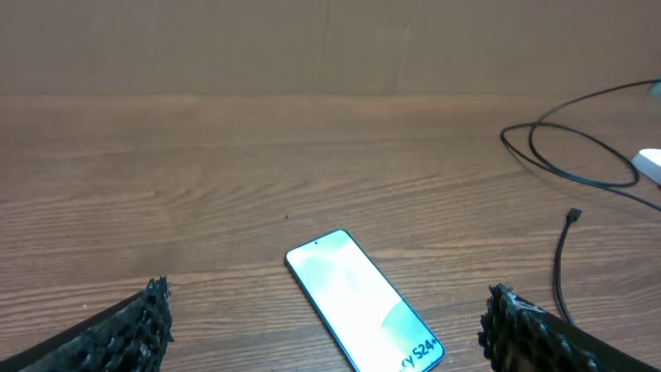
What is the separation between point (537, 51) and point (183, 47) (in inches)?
26.84

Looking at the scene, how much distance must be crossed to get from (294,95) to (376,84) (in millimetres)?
162

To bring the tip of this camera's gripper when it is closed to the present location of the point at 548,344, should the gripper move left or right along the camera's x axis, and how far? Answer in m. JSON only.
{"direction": "right", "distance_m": 0.047}

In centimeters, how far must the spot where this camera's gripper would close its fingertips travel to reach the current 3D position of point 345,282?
23.1

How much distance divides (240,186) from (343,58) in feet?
1.074

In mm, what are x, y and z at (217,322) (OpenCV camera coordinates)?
(-97, 116, 284)

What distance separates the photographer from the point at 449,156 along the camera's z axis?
0.517m

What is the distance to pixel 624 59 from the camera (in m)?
0.749

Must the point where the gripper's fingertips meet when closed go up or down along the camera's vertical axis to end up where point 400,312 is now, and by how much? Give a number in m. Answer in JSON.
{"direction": "down", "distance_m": 0.079}

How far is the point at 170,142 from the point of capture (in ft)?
1.549

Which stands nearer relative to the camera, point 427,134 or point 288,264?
point 288,264

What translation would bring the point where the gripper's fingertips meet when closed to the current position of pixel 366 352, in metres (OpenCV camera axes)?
(0.029, 0.101, 0.176)

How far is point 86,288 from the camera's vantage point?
295mm

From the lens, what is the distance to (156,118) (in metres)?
0.515

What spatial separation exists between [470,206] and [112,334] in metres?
0.428

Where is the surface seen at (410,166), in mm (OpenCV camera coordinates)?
(114, -29, 486)

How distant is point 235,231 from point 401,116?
1.219ft

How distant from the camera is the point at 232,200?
397 millimetres

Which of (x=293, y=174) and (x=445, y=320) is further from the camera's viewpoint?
(x=293, y=174)

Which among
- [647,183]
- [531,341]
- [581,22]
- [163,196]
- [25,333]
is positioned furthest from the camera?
[581,22]

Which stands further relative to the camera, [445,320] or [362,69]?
[362,69]

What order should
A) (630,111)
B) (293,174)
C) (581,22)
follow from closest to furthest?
(293,174)
(581,22)
(630,111)

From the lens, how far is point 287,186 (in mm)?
427

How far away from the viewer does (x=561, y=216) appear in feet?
1.433

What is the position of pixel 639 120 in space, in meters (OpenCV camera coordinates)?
(0.647, -0.139, 0.696)

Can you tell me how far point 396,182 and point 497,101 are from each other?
38.9cm

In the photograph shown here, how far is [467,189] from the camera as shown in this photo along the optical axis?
0.459 metres
